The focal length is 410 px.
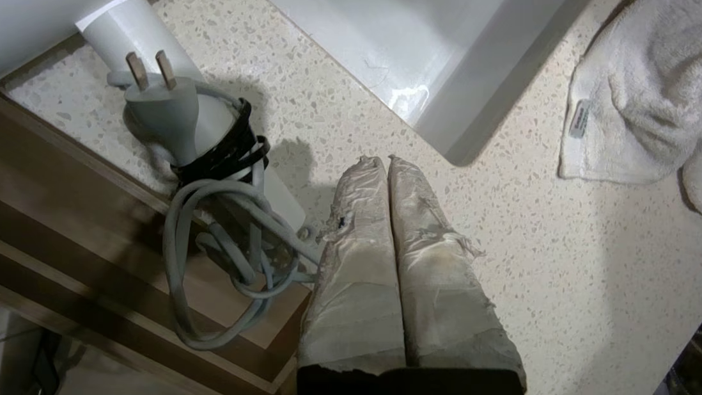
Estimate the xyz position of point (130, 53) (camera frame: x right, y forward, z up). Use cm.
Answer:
(-10.5, 19.2, 6.8)

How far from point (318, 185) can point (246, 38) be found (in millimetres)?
103

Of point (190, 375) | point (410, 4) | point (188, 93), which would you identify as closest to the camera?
point (188, 93)

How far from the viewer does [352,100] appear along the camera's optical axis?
27.8 cm

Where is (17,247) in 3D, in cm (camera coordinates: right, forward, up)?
(-52.3, 63.2, -7.8)

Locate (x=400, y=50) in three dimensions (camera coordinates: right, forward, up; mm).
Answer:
(52, 432, 156)

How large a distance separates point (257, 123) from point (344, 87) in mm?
63

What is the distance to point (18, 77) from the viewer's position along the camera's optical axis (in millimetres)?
214

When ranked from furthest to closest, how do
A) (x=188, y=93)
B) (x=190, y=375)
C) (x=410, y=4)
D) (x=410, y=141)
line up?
(x=190, y=375), (x=410, y=4), (x=410, y=141), (x=188, y=93)

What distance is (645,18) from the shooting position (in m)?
0.348

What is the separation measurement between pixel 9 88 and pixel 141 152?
71 mm

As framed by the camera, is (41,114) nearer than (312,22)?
Yes

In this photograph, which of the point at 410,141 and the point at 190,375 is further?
the point at 190,375

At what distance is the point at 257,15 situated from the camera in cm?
24.8

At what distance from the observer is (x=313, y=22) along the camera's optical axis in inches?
15.88

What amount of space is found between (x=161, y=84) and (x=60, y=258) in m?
0.640

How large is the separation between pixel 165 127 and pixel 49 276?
0.613 m

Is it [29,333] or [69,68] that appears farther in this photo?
[29,333]

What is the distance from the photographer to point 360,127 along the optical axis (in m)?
0.282

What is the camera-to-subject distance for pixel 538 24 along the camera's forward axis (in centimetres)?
37.7

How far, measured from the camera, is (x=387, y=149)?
0.291 meters

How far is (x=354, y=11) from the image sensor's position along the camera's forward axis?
41.5 cm

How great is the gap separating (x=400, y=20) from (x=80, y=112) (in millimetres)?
316
